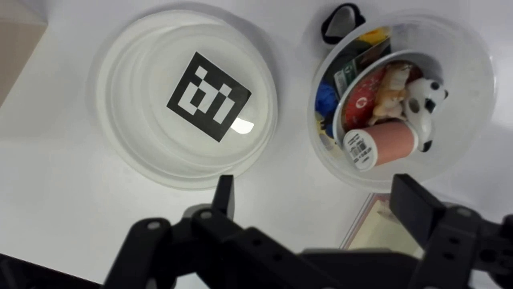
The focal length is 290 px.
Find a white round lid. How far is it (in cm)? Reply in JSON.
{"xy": [128, 120], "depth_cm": 25.5}
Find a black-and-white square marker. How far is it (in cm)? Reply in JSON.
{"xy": [208, 96], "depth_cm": 24.3}
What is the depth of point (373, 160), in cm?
19.4
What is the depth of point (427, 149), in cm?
21.1
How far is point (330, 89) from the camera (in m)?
0.20
